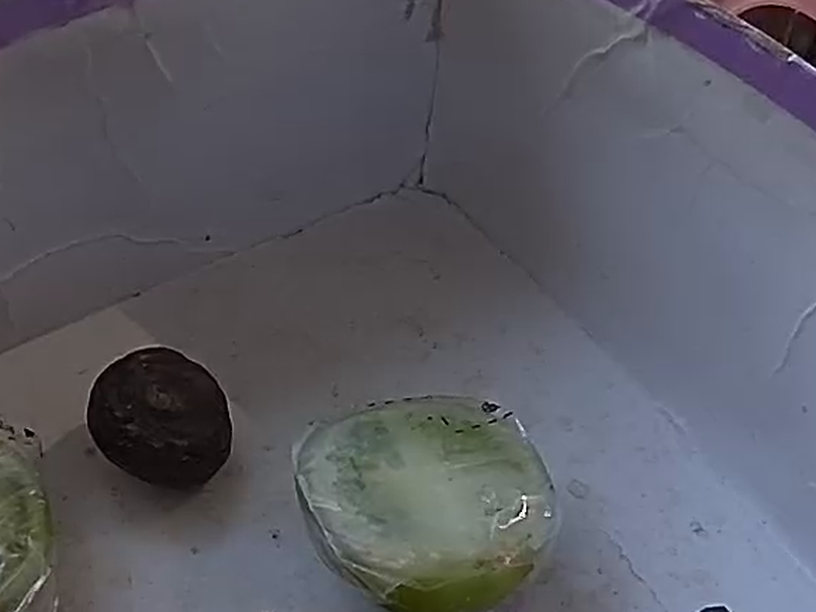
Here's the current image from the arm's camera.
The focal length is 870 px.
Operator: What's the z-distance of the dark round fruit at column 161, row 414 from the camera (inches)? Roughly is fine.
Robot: approximately 9 inches
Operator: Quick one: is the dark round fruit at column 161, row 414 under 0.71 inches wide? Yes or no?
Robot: no
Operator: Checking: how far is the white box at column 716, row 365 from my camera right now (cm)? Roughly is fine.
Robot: approximately 23 centimeters
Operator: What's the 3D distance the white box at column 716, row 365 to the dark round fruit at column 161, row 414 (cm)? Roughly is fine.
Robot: approximately 16 centimeters
